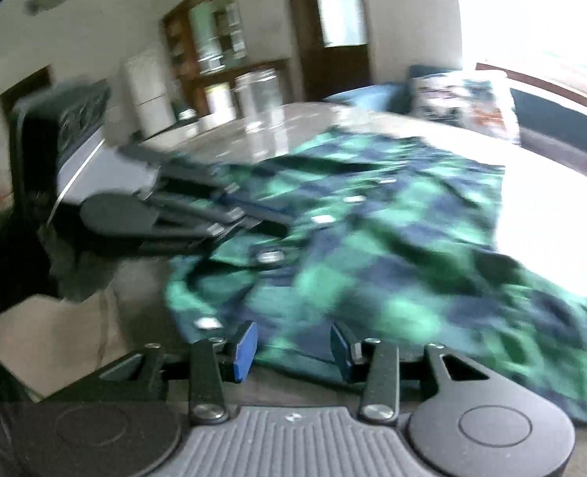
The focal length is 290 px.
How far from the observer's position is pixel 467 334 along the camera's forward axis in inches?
6.64

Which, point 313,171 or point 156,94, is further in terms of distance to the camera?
point 156,94

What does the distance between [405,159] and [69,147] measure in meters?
0.435

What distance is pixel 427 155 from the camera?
431 mm

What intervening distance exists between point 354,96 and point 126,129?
4.166 m

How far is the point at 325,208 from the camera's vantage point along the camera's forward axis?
332mm

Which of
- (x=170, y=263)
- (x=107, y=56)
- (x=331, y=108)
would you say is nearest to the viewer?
(x=170, y=263)

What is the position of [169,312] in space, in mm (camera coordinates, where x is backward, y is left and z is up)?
(-249, 119, -69)

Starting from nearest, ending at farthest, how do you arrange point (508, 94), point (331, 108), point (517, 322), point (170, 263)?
point (517, 322)
point (170, 263)
point (331, 108)
point (508, 94)

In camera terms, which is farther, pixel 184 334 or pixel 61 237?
pixel 184 334

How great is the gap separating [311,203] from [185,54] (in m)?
4.943

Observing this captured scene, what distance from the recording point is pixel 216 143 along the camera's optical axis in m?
0.649

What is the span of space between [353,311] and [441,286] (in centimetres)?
7.9

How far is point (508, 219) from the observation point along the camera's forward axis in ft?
0.931

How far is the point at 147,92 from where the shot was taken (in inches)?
146.13

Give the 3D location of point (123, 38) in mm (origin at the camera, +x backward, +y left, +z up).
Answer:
(-3313, 2814, 3419)

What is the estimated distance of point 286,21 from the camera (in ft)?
7.461

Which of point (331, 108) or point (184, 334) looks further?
point (331, 108)

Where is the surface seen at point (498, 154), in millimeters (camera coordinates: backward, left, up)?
(-435, -393, 169)

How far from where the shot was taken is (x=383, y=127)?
0.582 m

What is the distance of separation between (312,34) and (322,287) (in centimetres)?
306.9

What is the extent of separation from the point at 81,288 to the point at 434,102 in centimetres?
177.4

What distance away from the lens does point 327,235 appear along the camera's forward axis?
0.286m
